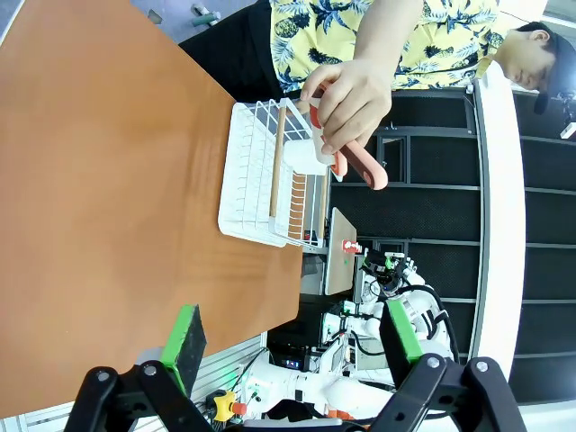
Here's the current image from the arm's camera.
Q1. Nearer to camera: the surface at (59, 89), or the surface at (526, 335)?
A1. surface at (59, 89)

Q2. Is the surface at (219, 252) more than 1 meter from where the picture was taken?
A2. nope

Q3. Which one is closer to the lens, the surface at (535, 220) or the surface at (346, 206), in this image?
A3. surface at (535, 220)

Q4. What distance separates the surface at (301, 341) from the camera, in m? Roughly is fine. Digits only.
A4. 2.1

